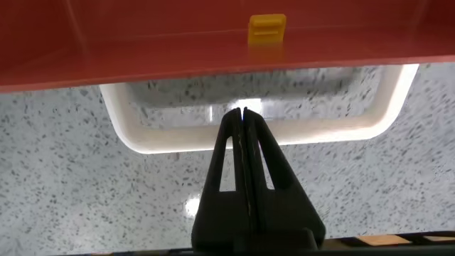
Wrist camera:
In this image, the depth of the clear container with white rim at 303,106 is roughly 0.158 meters.
